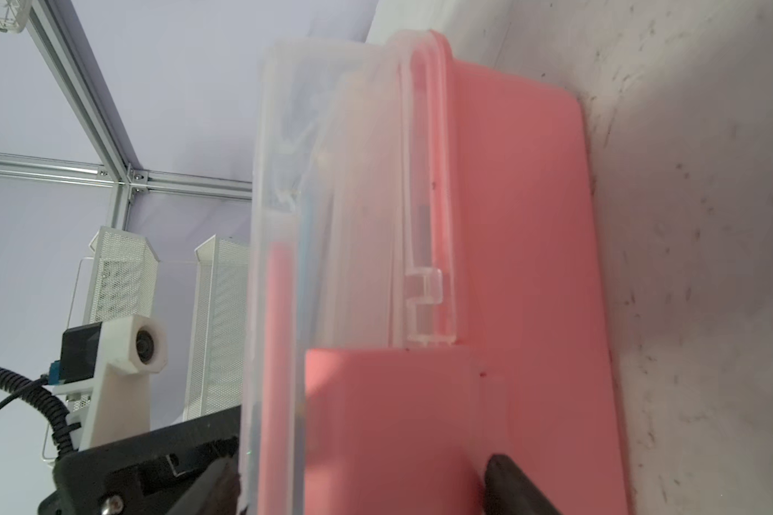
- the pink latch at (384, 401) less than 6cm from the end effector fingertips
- yes
